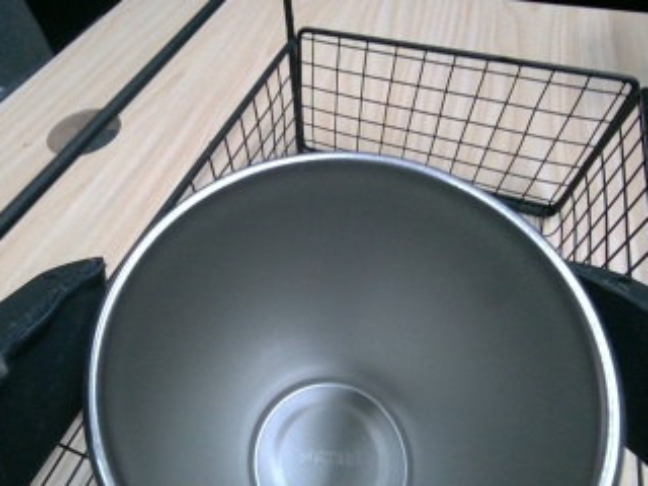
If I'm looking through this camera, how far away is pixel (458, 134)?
0.278 meters
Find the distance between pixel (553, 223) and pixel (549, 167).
0.043 meters
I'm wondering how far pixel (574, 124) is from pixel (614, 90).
0.052 meters
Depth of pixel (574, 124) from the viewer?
0.284 meters
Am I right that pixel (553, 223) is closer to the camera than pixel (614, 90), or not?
Yes
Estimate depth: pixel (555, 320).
0.069 meters
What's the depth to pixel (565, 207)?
0.244 meters
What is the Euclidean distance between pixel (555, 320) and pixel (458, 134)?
0.229 meters
